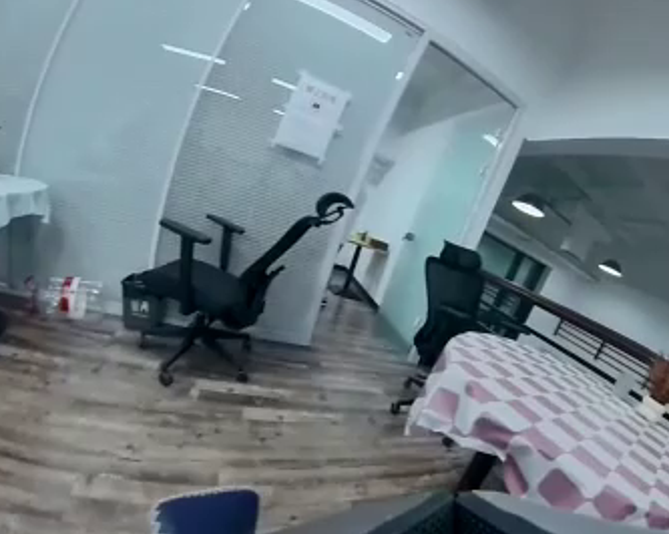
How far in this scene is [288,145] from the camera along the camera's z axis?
197.6 cm

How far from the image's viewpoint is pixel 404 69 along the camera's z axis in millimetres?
1981

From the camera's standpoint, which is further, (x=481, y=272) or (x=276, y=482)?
(x=481, y=272)

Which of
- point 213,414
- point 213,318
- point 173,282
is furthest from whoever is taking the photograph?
point 213,318

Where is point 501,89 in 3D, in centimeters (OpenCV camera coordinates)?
(114.8, -147.0, 208.1)

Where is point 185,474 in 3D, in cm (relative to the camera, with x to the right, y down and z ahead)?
(-60.1, 69.5, 98.0)

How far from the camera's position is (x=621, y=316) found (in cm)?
462.5

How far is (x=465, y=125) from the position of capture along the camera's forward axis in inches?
110.40

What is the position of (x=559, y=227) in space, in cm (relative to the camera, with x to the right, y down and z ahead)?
(410.4, -98.3, 480.2)

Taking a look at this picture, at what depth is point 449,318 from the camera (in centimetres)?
161.7

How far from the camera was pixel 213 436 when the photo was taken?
47.50 inches

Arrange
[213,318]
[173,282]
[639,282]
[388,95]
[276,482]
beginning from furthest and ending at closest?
[639,282] → [388,95] → [213,318] → [173,282] → [276,482]

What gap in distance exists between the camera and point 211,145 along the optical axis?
1.89 metres

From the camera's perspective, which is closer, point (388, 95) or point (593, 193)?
point (388, 95)

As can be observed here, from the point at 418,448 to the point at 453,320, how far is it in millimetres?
734

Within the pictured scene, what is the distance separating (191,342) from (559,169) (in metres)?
5.84

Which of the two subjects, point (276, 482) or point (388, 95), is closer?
point (276, 482)

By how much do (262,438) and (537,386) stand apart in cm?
115.4

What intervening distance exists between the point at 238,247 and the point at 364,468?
1.49 meters

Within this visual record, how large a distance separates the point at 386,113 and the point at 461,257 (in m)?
1.10

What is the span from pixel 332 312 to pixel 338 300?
533 mm

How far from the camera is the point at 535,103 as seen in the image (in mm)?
2141

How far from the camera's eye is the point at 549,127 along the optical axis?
6.602 ft
